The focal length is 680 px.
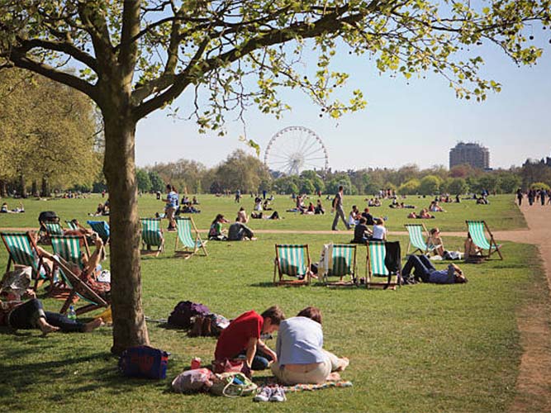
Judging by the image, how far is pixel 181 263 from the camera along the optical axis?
52.1ft

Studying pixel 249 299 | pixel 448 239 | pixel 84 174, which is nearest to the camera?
pixel 249 299

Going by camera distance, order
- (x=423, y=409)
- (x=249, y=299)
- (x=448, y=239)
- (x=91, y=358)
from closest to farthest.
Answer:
(x=423, y=409) → (x=91, y=358) → (x=249, y=299) → (x=448, y=239)

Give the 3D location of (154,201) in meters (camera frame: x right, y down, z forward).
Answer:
(-12.06, -0.45, 67.96)

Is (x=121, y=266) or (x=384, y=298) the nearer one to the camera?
(x=121, y=266)

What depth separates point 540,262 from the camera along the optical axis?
54.6 feet

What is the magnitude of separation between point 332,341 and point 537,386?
2.51m

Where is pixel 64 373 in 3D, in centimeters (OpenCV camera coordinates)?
(-205, 162, 656)

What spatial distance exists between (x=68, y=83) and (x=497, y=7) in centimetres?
468

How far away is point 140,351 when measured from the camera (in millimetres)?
6395

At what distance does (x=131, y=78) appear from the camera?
7.34 meters

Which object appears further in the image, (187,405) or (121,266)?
(121,266)

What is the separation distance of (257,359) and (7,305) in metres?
3.79

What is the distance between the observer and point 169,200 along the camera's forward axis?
26.7 meters

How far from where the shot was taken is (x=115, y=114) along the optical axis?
7063 millimetres

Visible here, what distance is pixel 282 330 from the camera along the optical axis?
6.42 meters

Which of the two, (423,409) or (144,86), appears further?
(144,86)

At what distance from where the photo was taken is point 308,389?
6.09 m

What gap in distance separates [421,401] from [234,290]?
253 inches

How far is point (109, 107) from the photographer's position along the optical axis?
707cm

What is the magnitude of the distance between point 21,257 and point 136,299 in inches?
201

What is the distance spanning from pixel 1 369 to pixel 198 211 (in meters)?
38.8

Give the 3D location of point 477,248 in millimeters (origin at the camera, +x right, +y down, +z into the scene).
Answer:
(5037, 1039, 16984)
